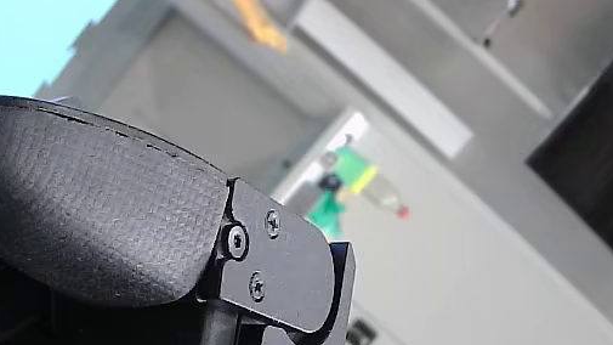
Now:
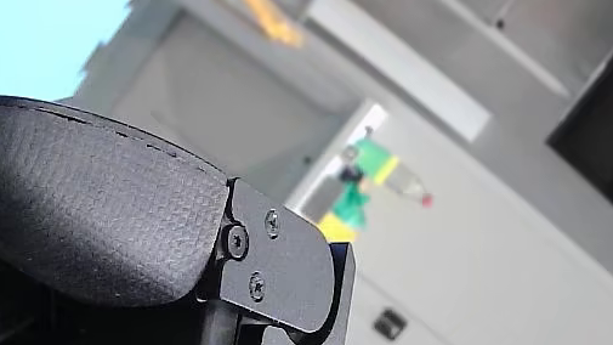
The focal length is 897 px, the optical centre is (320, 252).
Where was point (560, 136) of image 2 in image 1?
[540, 157]
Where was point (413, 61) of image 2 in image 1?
[398, 74]
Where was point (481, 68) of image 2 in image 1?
[465, 85]
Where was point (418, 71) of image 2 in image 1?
[402, 84]
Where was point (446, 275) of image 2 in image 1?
[418, 288]
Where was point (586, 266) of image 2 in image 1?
[560, 287]
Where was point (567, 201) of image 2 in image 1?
[544, 222]
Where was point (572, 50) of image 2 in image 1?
[557, 72]
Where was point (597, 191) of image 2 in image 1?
[575, 214]
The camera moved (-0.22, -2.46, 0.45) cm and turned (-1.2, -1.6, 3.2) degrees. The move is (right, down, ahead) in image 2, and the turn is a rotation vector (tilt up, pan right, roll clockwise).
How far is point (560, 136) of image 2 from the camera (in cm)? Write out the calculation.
In image 1: (540, 157)
Lens distortion: too large to triangulate
Depth ≈ 194.7 cm
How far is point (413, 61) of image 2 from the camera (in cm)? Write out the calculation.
In image 1: (398, 74)
Lens distortion: too large to triangulate
Depth ≈ 189.7 cm
